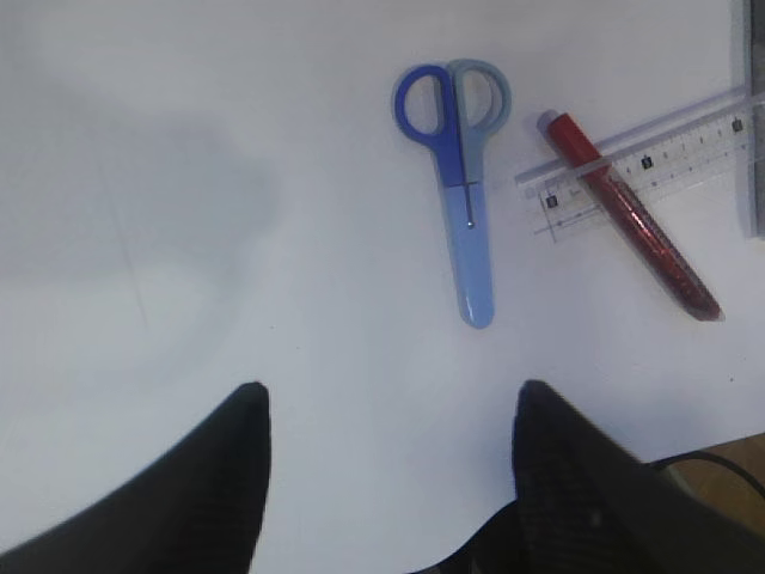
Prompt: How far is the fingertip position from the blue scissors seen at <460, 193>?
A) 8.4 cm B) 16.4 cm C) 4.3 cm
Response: B

